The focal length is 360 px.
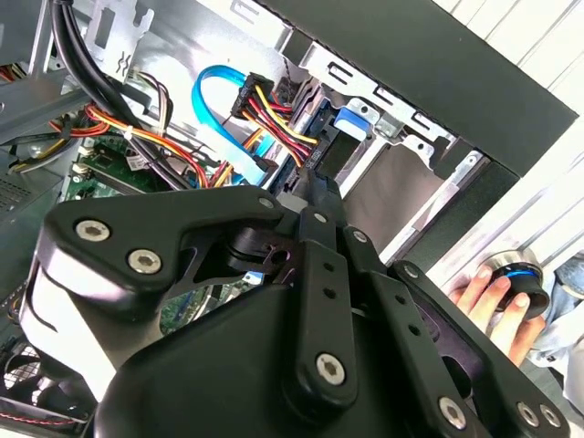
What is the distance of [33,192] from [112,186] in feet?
0.228

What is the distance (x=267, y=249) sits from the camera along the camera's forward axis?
11.8cm

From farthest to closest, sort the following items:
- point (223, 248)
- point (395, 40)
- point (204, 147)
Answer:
point (204, 147)
point (395, 40)
point (223, 248)

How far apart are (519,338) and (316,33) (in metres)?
0.431

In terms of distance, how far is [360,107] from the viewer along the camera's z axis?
0.175 metres

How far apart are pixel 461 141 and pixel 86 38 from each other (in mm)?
256

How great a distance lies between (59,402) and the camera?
0.329m

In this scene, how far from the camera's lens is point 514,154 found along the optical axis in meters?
0.170

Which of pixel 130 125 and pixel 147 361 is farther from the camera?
pixel 130 125

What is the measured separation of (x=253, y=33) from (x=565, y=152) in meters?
0.347

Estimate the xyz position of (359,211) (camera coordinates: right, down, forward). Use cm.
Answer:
(6.2, -0.5, 32.6)

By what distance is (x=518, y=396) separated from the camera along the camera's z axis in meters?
0.085

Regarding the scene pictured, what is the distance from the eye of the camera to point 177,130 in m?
0.344

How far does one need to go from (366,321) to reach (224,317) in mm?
39

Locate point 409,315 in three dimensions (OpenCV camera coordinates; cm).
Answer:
(3.0, 2.5, 9.1)

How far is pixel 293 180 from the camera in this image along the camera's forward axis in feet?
0.662

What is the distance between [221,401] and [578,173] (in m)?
0.433

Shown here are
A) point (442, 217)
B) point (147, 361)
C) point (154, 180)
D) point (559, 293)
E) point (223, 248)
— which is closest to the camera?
point (147, 361)

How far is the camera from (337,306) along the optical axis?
8.1 cm

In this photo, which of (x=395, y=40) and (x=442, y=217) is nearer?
(x=395, y=40)

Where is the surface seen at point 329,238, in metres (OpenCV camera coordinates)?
(0.012, 0.007, 0.117)

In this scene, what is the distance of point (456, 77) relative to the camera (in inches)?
6.04

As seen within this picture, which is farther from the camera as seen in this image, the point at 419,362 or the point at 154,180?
the point at 154,180
